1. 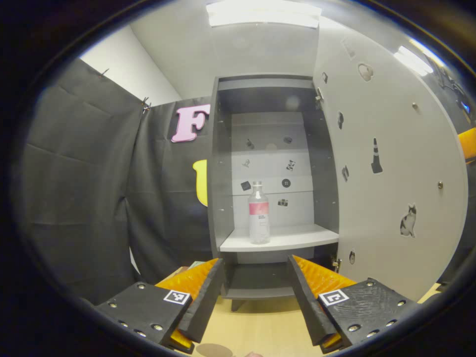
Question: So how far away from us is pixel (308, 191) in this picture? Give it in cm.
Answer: ~65.2 cm

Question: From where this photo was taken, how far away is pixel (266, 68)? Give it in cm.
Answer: ~182.9 cm

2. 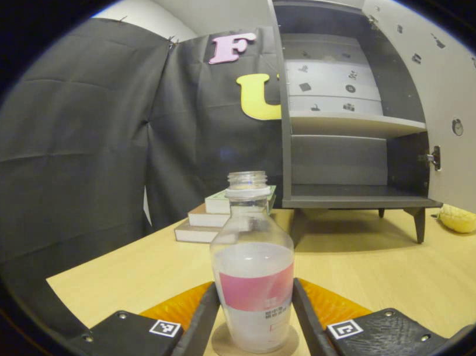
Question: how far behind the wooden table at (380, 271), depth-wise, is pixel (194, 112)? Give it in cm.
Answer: ~70.9 cm

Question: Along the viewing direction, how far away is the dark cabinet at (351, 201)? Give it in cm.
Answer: ~32.6 cm

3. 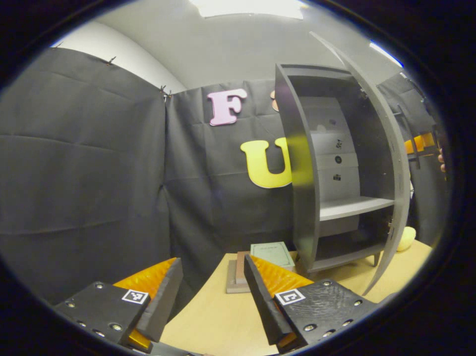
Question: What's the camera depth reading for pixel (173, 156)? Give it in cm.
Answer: ~100.8 cm

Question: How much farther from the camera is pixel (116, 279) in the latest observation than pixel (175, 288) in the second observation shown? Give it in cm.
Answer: 15.1 cm

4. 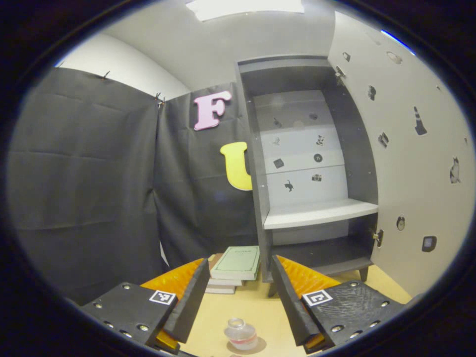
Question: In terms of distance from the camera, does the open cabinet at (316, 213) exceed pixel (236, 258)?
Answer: no

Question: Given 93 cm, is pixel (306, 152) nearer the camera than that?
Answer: yes

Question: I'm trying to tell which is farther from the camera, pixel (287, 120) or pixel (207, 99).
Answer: pixel (207, 99)

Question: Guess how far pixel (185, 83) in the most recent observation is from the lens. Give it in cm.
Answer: ~233.5 cm

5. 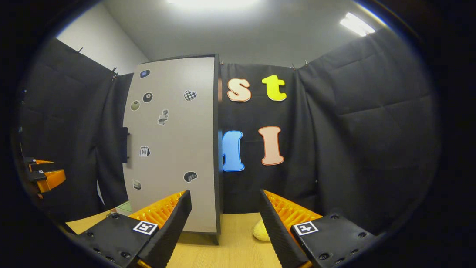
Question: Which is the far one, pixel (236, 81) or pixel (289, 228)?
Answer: pixel (236, 81)

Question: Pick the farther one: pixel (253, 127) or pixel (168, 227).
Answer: pixel (253, 127)

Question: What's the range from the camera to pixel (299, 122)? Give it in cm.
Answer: ~99.9 cm

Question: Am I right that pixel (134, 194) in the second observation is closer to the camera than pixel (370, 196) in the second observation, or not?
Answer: no

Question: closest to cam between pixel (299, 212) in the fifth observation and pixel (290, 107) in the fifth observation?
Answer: pixel (299, 212) in the fifth observation

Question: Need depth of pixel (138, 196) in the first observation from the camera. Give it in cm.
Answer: ~93.1 cm

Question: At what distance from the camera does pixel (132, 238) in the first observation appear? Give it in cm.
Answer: ~87.0 cm

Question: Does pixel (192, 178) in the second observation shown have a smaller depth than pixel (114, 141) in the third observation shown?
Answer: no

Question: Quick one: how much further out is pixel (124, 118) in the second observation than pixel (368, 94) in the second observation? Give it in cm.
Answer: ~30.2 cm

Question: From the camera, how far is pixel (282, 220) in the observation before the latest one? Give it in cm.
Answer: ~42.3 cm

